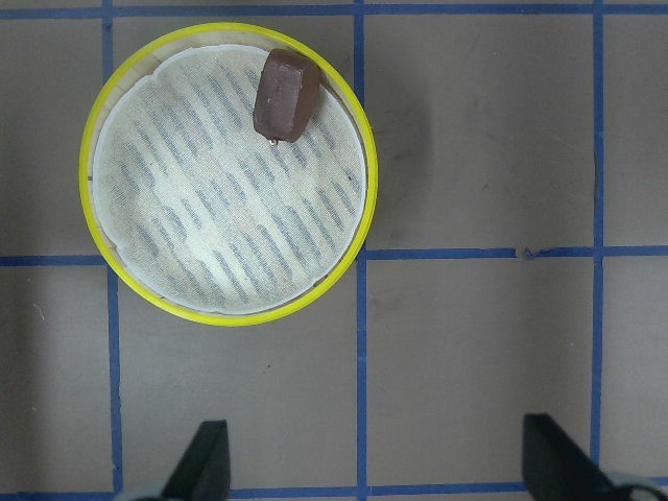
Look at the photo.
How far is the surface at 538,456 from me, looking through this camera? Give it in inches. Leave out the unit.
5.3
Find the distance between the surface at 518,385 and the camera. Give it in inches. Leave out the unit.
19.1
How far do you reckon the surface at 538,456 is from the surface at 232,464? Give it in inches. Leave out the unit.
16.5
